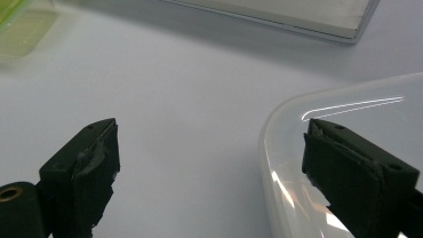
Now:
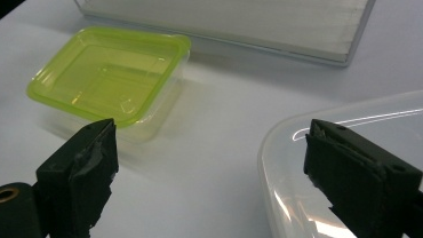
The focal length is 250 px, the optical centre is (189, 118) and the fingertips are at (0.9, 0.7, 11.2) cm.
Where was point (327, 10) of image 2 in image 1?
out of view
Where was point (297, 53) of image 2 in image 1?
[301, 27]
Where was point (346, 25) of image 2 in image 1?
out of view
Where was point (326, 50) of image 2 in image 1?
[333, 25]
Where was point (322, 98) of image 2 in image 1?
[326, 78]
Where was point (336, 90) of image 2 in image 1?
[340, 69]
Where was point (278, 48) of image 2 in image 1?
[280, 22]
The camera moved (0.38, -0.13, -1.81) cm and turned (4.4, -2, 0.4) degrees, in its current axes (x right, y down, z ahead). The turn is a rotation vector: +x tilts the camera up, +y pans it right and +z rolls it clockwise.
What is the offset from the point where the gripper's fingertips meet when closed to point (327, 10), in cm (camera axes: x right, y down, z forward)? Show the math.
Match in image 1: out of view, so can't triangulate
Depth ≈ 26.5 cm
Right of the camera ≈ 14.8 cm
Down from the camera ≈ -11.6 cm
Offset = (right, down, depth) − fingertips = (14.8, -11.6, 26.5) − (0.9, 0.7, 11.2) = (13.9, -12.3, 15.3) cm
Between the fingers? no
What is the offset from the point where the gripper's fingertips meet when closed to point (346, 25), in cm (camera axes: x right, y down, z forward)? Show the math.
Match in image 1: out of view, so can't triangulate
Depth ≈ 24.7 cm
Right of the camera ≈ 15.8 cm
Down from the camera ≈ -9.3 cm
Offset = (right, down, depth) − fingertips = (15.8, -9.3, 24.7) − (0.9, 0.7, 11.2) = (14.9, -10.0, 13.5) cm
Between the fingers? no
